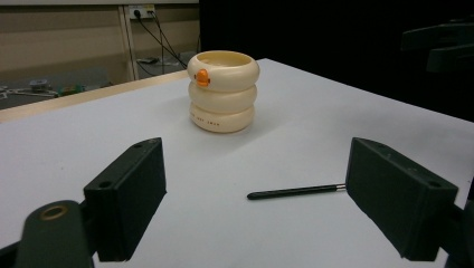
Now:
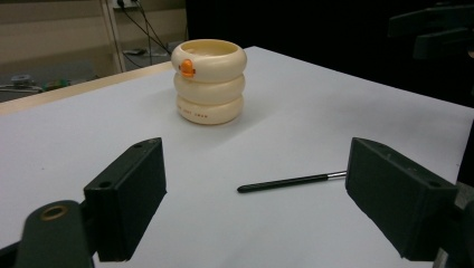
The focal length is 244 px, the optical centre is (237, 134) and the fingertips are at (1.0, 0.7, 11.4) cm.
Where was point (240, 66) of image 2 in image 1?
[253, 77]
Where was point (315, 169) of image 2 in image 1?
[324, 179]
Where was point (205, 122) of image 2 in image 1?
[217, 130]
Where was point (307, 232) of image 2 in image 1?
[315, 241]
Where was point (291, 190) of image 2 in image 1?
[299, 199]
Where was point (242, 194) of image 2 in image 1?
[249, 202]
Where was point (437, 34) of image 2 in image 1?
[452, 48]
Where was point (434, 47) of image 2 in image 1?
[448, 61]
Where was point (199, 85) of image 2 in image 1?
[213, 94]
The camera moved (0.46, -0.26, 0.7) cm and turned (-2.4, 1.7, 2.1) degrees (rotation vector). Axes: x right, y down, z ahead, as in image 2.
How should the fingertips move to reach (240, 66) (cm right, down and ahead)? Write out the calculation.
Match in image 1: (253, 77)
Lens distortion: small
Corrected for the turn = (253, 77) rotated by (2.4, -1.7, -2.1) degrees = (244, 66)
Disparity in x = 244 - 240 = 4 px, too small to triangulate
Depth by eye ≈ 31.7 cm
Right of the camera = (x - centre x) · depth / focal length = (240 - 237) · 31.7 / 244 = 0.4 cm
Down from the camera = (y - centre y) · depth / focal length = (66 - 134) · 31.7 / 244 = -8.8 cm
Offset = (right, down, depth) - fingertips = (0.4, -8.8, 31.7) - (1.0, 0.7, 11.4) = (-0.6, -9.5, 20.3) cm
Between the fingers? no
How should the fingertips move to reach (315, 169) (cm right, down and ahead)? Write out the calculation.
Match in image 1: (324, 179)
Lens distortion: small
Corrected for the turn = (324, 179) rotated by (2.4, -1.7, -2.1) degrees = (317, 165)
Disparity in y = 165 - 169 = -4 px, too small to triangulate
Depth by eye ≈ 28.6 cm
Right of the camera ≈ 9.3 cm
Down from the camera ≈ 4.1 cm
Offset = (right, down, depth) - fingertips = (9.3, 4.1, 28.6) - (1.0, 0.7, 11.4) = (8.3, 3.4, 17.2) cm
Between the fingers? no
